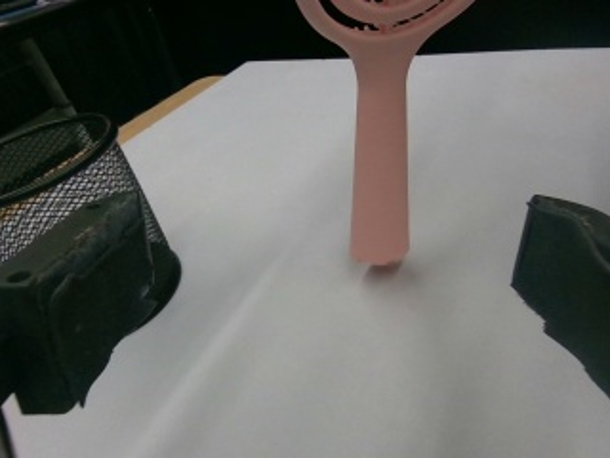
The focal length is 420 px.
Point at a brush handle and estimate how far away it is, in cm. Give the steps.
Location: (380, 214)
Opposite edges: (356, 159), (407, 159)
Size in pixels = 407 − 356 = 51 px
True size ≈ 2.2 cm
Distance = focal length × true size ÷ size in pixels = 420 × 2.2 ÷ 51 = 18.1 cm
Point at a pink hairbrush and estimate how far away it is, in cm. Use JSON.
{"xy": [378, 42], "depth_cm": 15.0}
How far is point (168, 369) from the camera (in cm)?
20.8
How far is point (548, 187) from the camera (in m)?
0.260
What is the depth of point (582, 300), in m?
0.078
